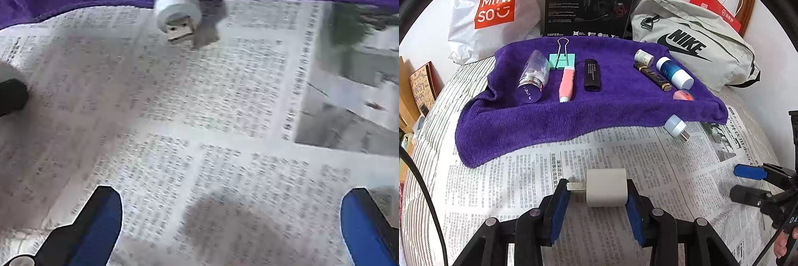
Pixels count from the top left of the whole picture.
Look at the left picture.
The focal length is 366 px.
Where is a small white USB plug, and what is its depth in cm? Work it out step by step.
Position in the image: (175, 7)
Endpoints: (153, 15), (200, 2)
Size in pixels = √((200 - 153)² + (15 - 2)²) = 49 px
Physical size ≈ 2.4 cm
Depth = focal length · physical size / size in pixels = 366 · 2.4 / 49 = 17.9 cm
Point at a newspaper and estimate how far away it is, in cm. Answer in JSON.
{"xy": [342, 169], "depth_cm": 13.0}
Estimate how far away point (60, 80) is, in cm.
20.3
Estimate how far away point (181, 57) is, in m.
0.181
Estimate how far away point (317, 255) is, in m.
0.115
